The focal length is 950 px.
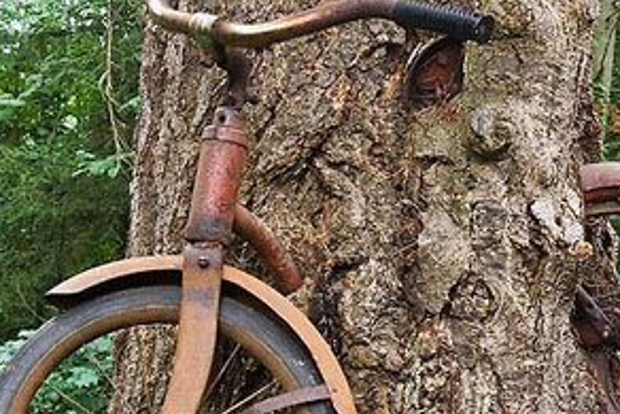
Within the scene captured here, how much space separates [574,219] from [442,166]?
8.9 inches

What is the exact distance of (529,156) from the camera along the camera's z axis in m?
1.48

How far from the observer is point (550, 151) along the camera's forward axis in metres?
1.50

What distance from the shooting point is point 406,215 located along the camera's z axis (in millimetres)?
1468

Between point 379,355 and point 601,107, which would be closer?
point 379,355

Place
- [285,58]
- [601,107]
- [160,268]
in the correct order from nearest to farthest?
[160,268]
[285,58]
[601,107]

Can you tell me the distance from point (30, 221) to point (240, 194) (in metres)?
6.46

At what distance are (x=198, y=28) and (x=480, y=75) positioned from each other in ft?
1.52

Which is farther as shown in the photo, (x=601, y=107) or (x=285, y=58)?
(x=601, y=107)

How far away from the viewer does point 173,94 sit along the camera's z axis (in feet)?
5.67

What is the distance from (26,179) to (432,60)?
6.46m

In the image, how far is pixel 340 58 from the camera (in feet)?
5.06

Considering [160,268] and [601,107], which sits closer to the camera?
[160,268]

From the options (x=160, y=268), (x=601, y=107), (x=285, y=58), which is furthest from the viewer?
(x=601, y=107)

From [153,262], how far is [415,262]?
40 cm

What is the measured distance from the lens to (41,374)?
1.28 metres

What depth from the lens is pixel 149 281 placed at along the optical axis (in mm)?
1339

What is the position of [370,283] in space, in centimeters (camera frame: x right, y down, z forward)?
(9, 12, 144)

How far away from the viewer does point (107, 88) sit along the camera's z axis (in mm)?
2873

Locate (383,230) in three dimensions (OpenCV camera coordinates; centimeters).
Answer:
(11, 4, 146)

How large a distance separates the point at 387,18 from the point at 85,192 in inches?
251

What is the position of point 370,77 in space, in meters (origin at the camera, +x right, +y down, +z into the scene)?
(0.10, -0.21, 1.54)

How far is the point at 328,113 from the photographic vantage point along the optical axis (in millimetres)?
1523
